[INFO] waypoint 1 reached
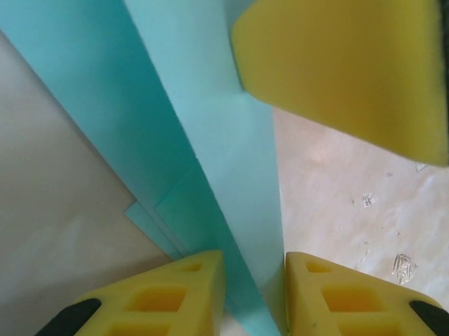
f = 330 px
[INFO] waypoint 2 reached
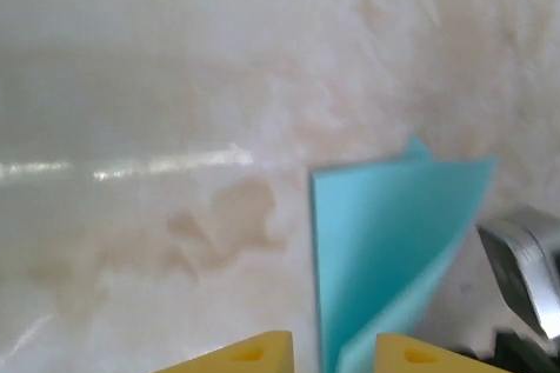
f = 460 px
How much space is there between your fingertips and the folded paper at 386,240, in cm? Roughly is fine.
11 cm
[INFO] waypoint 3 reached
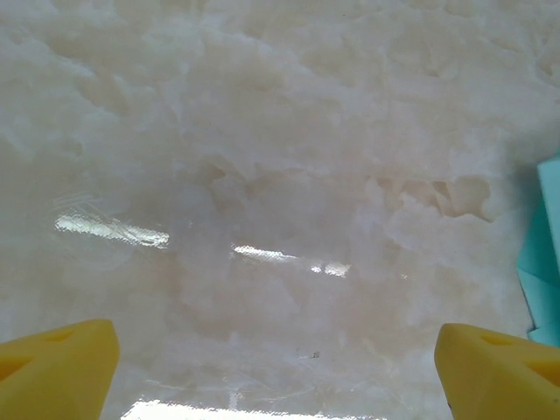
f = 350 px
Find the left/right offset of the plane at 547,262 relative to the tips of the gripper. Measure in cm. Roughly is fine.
right by 17 cm
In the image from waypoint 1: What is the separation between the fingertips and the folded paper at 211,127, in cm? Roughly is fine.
5 cm
